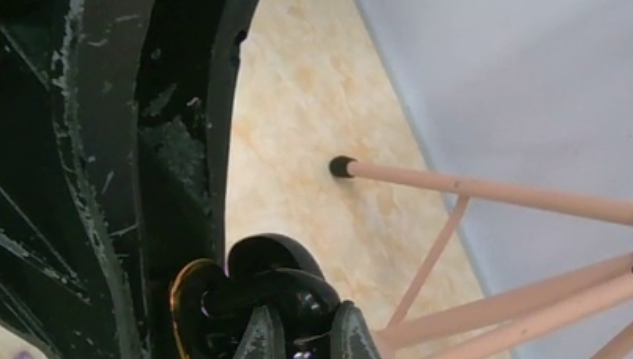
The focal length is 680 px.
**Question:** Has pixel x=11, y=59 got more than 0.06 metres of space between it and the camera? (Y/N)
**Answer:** Y

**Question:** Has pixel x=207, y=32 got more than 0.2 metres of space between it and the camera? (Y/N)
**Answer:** N

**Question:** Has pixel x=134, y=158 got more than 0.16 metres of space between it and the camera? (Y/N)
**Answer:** N

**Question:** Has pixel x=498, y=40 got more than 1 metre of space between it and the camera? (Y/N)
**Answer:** N

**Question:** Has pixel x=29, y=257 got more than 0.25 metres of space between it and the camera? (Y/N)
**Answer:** N

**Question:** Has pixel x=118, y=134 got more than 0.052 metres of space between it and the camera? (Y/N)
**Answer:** Y

